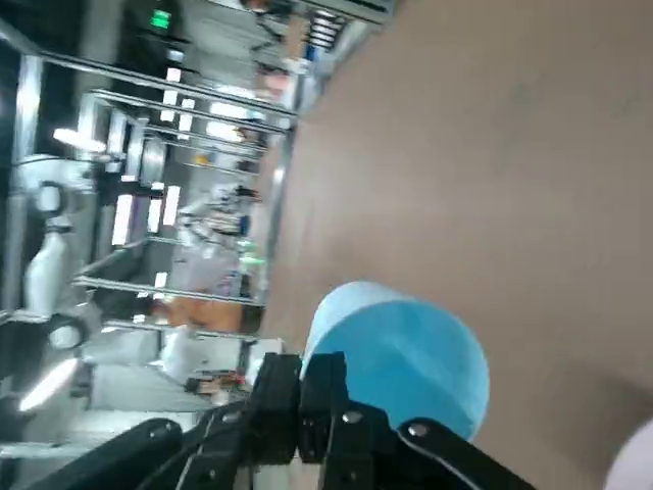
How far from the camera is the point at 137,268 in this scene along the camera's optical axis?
5.131 metres

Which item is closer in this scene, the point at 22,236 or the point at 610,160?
the point at 610,160

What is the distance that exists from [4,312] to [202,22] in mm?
5078

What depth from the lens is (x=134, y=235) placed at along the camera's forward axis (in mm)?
4846

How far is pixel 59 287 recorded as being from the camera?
1.173 m

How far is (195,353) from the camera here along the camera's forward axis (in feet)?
4.164

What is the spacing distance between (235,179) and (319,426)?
5.451m

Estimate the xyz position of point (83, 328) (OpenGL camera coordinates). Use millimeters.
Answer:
(-736, -236, -1168)

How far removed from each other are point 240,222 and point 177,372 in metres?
3.045

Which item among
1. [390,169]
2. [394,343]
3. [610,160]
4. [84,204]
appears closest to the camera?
[394,343]

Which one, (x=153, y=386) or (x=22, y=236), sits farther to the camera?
(x=153, y=386)

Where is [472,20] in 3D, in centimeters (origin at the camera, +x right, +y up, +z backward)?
(17.4, 27.8, -47.6)

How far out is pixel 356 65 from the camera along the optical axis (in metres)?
1.001

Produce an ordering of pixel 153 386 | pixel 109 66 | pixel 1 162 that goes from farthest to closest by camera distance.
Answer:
pixel 153 386, pixel 1 162, pixel 109 66

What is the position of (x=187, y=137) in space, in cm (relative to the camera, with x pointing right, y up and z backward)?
(-181.3, 142.5, -500.5)

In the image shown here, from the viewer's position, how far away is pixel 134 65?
17.072ft

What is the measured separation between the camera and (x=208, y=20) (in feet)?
17.902

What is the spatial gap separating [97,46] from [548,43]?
577.1cm

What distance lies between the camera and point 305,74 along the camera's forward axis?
1.881 m

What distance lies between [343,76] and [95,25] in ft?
16.377

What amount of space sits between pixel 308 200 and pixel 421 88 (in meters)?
0.807

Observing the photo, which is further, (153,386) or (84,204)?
(153,386)

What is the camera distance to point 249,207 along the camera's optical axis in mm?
4145
